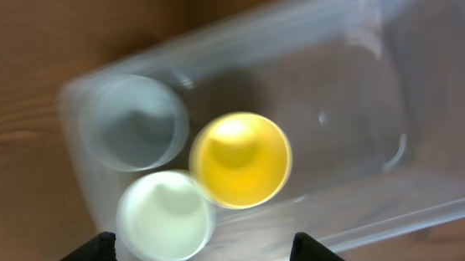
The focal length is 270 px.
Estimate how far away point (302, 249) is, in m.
0.08
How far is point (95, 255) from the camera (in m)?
0.08
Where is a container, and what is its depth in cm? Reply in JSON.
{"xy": [343, 67], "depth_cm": 29.0}
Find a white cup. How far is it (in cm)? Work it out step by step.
Pixel: (166, 213)
Endpoints: (135, 181), (190, 256)
Size in pixels = √((190 - 135)² + (256 - 181)²) = 93 px
Real size ≈ 7.7 cm
Depth = focal length · real size / size in pixels = 270 · 7.7 / 93 = 22.4 cm
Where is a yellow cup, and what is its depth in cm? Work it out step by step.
Pixel: (240, 156)
Endpoints: (205, 189), (279, 128)
Size in pixels = √((279 - 205)² + (189 - 128)²) = 96 px
Real size ≈ 7.6 cm
Depth = focal length · real size / size in pixels = 270 · 7.6 / 96 = 21.4 cm
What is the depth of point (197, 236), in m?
0.23
